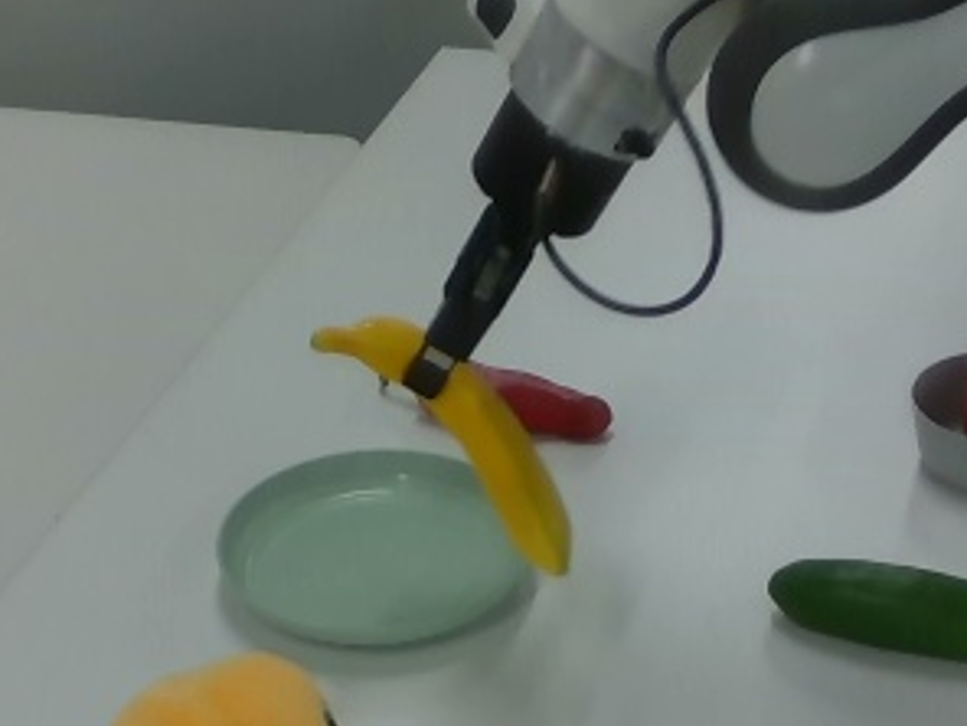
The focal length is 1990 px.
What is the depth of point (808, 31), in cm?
85.4
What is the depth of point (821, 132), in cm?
86.3
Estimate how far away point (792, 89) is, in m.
0.859
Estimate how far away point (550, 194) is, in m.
1.014
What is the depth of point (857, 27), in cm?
84.8
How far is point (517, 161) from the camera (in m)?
1.012
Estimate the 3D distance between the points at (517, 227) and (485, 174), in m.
0.032
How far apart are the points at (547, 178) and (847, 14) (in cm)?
19.7
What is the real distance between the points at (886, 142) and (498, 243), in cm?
23.2
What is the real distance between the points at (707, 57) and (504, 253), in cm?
14.2
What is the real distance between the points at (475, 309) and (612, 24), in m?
0.160
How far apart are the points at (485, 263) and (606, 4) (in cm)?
14.9
